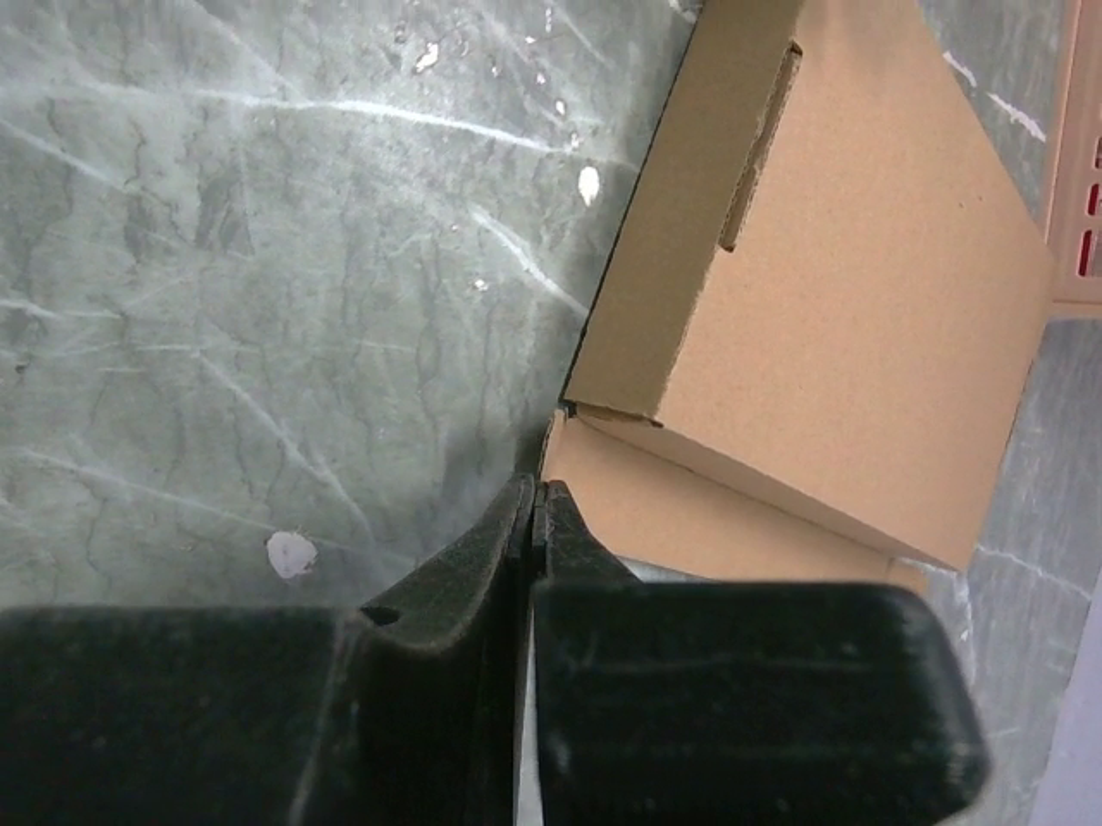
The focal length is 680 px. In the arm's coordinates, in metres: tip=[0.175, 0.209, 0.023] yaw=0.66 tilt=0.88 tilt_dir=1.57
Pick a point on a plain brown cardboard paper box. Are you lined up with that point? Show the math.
Plain brown cardboard paper box: at (832, 369)
Going straight down, the gripper lands at: (506, 464)
Offset right in the picture ≈ 0.077 m
Offset up in the picture ≈ 0.020 m
Picture right, in the arm's axes = (cos(yaw), sin(yaw)) = (cos(0.66), sin(0.66)) = (0.790, 0.613)
Picture up, in the arm's axes = (-sin(yaw), cos(yaw)) = (-0.613, 0.790)
Move = offset right × picture right + offset up × picture up = 0.077 × (0.790, 0.613) + 0.020 × (-0.613, 0.790) = (0.049, 0.063) m
Target = tip + move = (0.175, 0.209) + (0.049, 0.063) = (0.224, 0.272) m
Length of the move = √(0.049² + 0.063²) = 0.080 m
Lined up (within 0.02 m)? 0.080 ≥ 0.02, so no
